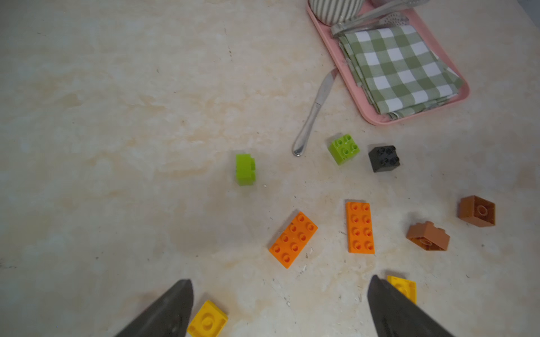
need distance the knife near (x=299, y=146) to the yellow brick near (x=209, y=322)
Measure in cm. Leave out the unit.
23.5
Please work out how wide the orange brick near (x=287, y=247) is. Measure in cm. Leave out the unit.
3.1
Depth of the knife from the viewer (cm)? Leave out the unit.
28.8
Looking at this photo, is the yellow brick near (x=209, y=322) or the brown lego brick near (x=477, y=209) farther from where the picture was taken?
brown lego brick
